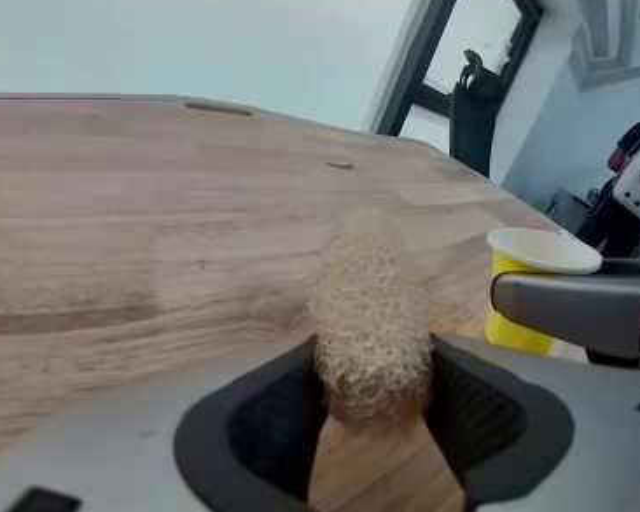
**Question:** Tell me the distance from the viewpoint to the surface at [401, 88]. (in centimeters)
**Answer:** 87 centimeters

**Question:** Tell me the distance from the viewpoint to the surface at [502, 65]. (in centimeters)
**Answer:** 110 centimeters

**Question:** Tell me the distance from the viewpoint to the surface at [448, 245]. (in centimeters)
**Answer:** 27 centimeters

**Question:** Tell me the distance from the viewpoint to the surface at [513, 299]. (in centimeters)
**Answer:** 11 centimeters

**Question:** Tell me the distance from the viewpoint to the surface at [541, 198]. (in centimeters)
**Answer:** 180 centimeters

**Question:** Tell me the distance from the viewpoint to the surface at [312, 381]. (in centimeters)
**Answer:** 10 centimeters

